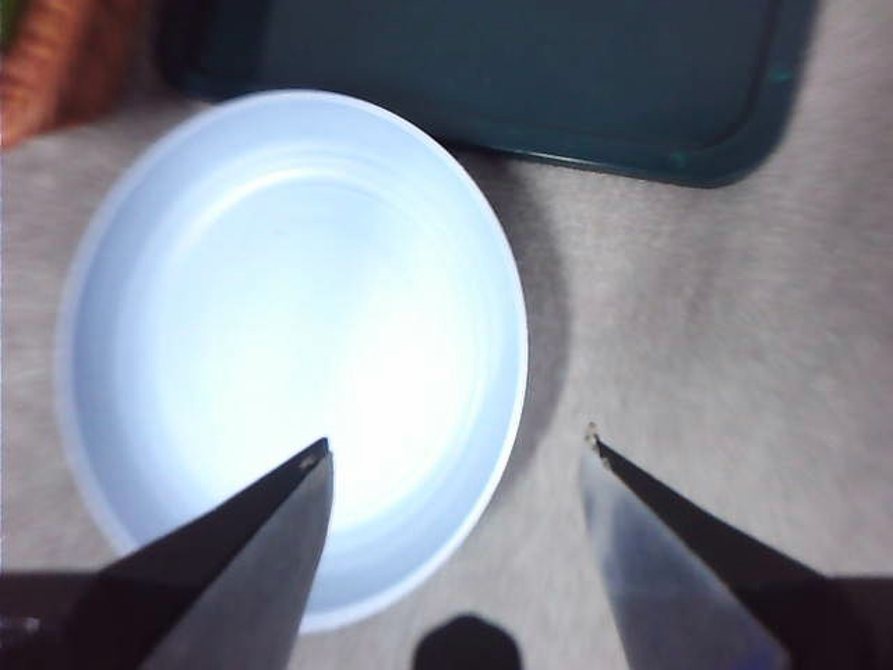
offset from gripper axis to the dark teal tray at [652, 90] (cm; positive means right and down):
[+6.9, -7.1]
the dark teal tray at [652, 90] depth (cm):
22.5
